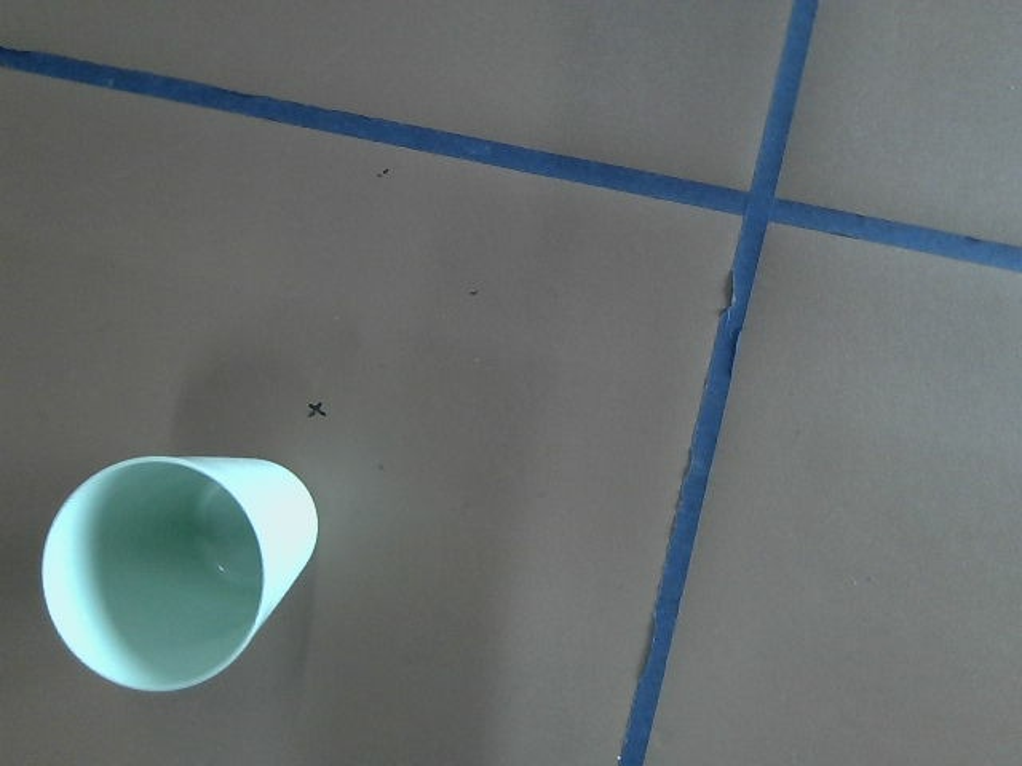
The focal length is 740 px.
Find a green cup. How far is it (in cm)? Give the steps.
Pixel: (171, 554)
Opposite edges: (176, 689), (181, 459)
Span in pixels = √((181 - 176)² + (689 - 459)²) = 230 px
Real span ≈ 8.5 cm
Depth = focal length × real span / span in pixels = 740 × 8.5 / 230 = 27.3 cm
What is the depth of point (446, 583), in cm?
31.7
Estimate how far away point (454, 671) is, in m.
0.317
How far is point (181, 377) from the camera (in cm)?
32.3
